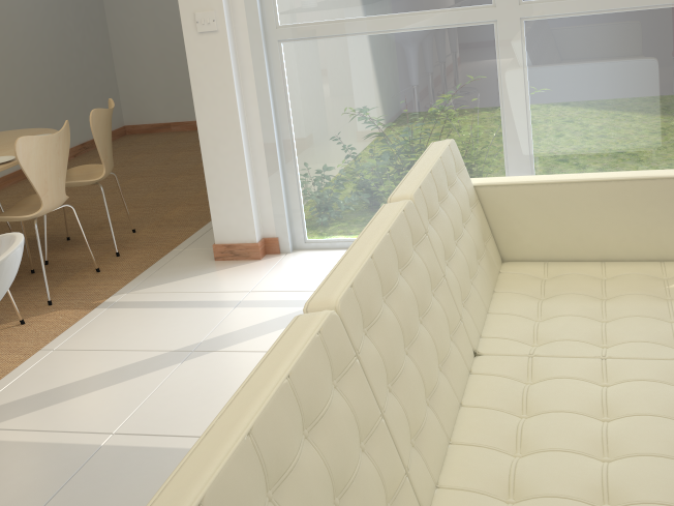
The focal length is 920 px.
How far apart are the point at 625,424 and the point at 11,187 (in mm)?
6742

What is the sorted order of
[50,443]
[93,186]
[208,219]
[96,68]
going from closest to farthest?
[50,443] → [208,219] → [93,186] → [96,68]

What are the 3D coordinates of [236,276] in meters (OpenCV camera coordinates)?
(-0.54, 0.12, 4.95)

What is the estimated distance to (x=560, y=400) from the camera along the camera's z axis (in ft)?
7.72

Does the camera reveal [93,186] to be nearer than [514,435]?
No

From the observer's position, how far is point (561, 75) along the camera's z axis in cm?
455

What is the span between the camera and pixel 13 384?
3.96m

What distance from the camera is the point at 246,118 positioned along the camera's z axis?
502 cm

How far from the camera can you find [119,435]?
342 centimetres

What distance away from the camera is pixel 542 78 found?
458 centimetres

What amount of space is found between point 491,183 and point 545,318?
0.61 metres

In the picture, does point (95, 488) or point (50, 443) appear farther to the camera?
point (50, 443)

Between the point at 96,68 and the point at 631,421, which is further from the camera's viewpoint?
the point at 96,68

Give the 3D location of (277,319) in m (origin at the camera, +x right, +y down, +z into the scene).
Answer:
(-0.28, 0.30, 4.30)

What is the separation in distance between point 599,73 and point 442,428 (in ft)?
9.34

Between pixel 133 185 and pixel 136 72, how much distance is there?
2.64 meters

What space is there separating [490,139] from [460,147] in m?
0.16

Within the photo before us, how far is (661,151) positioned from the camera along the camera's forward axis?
4551 millimetres

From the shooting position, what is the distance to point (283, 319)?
14.1 ft

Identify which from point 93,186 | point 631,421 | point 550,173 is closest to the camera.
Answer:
point 631,421

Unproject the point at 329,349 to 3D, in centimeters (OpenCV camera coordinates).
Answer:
(-1, 18, 175)

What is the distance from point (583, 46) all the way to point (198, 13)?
2.01m

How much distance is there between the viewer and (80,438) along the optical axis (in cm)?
343
